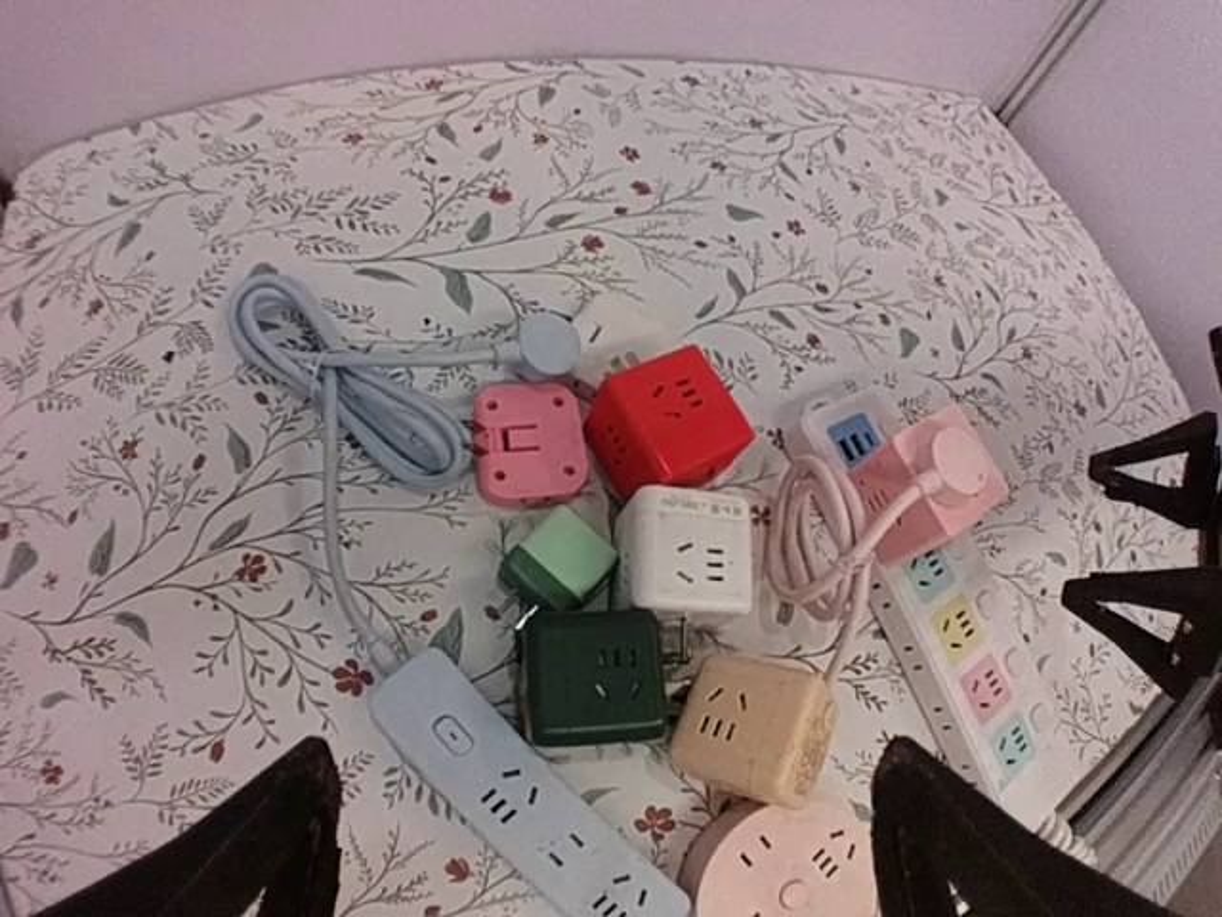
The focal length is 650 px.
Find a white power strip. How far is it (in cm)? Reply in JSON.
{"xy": [440, 721], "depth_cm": 25.9}
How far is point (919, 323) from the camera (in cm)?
46.8
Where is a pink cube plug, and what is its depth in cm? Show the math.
Position in the image: (531, 463)
Endpoints: (476, 449), (583, 440)
Size in the image = √((583 - 476)² + (449 - 440)²) = 107 px
Physical size ≈ 5.6 cm
Depth = focal length · physical size / size in the image = 650 · 5.6 / 107 = 34.0 cm
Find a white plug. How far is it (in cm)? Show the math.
Position in the image: (680, 539)
Endpoints: (684, 490), (684, 612)
Size in the image = 612 - 490 = 122 px
Physical size ≈ 5.6 cm
Depth = focal length · physical size / size in the image = 650 · 5.6 / 122 = 29.8 cm
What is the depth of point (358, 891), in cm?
24.0
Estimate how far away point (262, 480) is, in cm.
31.1
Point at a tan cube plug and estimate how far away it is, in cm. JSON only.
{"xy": [757, 721], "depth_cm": 25.3}
